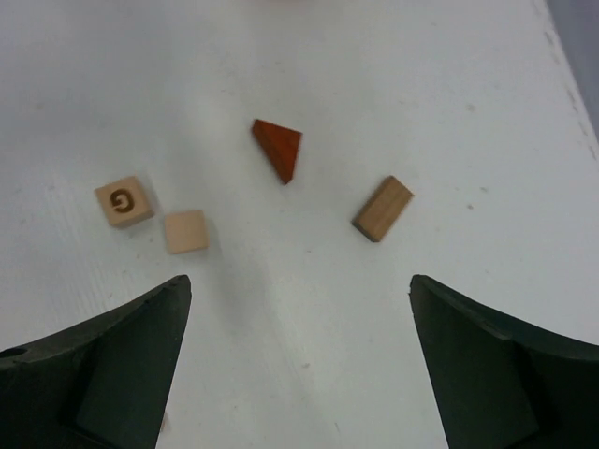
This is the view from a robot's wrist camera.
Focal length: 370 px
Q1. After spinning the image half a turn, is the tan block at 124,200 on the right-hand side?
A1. yes

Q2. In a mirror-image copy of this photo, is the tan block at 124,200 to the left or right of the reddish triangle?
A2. right

